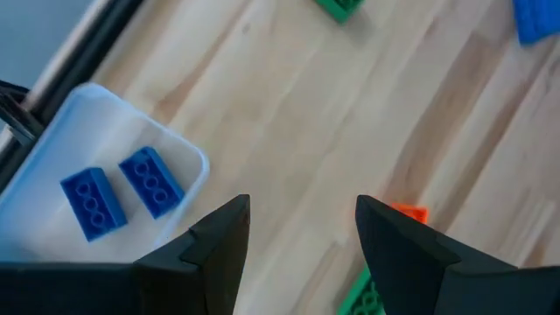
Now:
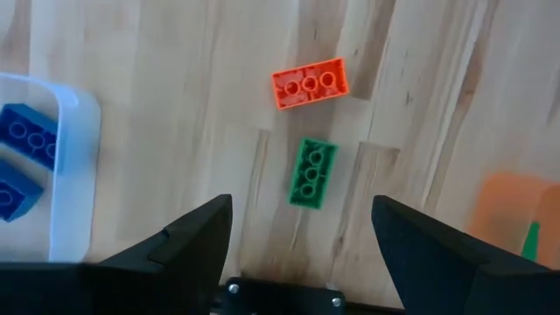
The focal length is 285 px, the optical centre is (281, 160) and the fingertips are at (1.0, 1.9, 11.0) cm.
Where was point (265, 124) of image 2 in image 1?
[339, 238]
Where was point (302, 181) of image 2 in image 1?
[357, 304]
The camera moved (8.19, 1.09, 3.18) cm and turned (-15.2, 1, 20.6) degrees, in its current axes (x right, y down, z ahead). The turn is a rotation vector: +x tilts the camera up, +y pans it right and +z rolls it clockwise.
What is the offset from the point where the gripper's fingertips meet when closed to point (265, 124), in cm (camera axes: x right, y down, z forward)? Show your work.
Match in image 1: (339, 238)
Lens distortion: small
Without the rotation = (339, 238) rotated by (15.2, -1, -20.6) degrees = (342, 138)
Shift in x = 342 − 265 = 77 px
Pixels from centre = 342 − 281 = 61 px
Depth = (focal length × move right − pixels from centre × move ahead) ÷ shift = (285 × 8.19 − 61 × 3.18) ÷ 77 = (2334.15 − 193.98) ÷ 77 = 2140.17 ÷ 77 = 27.8 cm
Right of the camera = (x − centre x) × depth ÷ focal length = (265 − 281) × 27.8 ÷ 285 = -1.6 cm
Down from the camera = (y − centre y) × depth ÷ focal length = (124 − 160) × 27.8 ÷ 285 = -3.5 cm
Offset = (right, down, depth) − fingertips = (-1.6, -3.5, 27.8) − (1.0, 1.9, 11.0) = (-2.6, -5.4, 16.8) cm
Is that point where the fingertips would close? no
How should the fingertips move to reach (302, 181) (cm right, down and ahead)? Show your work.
Match in image 1: (357, 304)
Lens distortion: small
Without the rotation = (357, 304) rotated by (15.2, -1, -20.6) degrees = (375, 189)
Shift in x = 375 − 302 = 73 px
Pixels from centre = 375 − 281 = 94 px
Depth = (focal length × move right − pixels from centre × move ahead) ÷ shift = (285 × 8.19 − 94 × 3.18) ÷ 73 = (2334.15 − 298.92) ÷ 73 = 2035.23 ÷ 73 = 27.9 cm
Right of the camera = (x − centre x) × depth ÷ focal length = (302 − 281) × 27.9 ÷ 285 = 2.1 cm
Down from the camera = (y − centre y) × depth ÷ focal length = (181 − 160) × 27.9 ÷ 285 = 2.1 cm
Offset = (right, down, depth) − fingertips = (2.1, 2.1, 27.9) − (1.0, 1.9, 11.0) = (1.1, 0.2, 16.9) cm
Is that point where the fingertips would close? no
